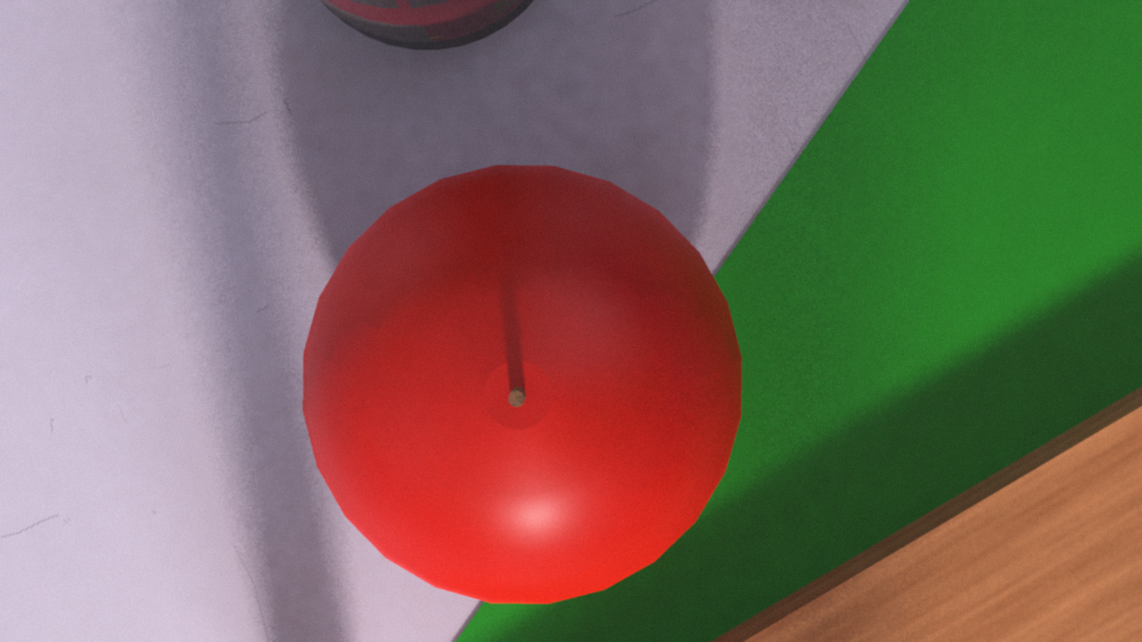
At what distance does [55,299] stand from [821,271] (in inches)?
5.73

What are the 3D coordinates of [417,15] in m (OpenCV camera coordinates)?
(-0.025, -0.050, 0.354)

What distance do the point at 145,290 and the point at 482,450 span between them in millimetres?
100

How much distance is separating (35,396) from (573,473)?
12.3 cm

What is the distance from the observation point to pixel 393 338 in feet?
1.134

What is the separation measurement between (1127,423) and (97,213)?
0.196 metres

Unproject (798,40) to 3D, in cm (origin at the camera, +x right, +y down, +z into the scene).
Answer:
(4.3, -5.3, 41.0)

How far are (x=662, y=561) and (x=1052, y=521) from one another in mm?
73

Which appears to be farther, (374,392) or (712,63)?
(712,63)

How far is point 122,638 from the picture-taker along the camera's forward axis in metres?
0.412

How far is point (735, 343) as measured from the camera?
368mm

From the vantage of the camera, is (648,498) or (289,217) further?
(289,217)

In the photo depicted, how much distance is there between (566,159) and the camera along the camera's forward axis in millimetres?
410

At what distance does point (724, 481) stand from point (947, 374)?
47 mm

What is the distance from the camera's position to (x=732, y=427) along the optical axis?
36.6cm

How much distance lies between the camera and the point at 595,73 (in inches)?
16.14

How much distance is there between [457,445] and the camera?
34.2 centimetres

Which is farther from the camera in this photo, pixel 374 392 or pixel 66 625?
pixel 66 625

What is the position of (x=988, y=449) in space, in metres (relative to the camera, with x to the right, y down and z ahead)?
(0.079, 0.024, 0.411)

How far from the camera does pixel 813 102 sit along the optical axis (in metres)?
0.410

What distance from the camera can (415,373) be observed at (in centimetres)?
34.3
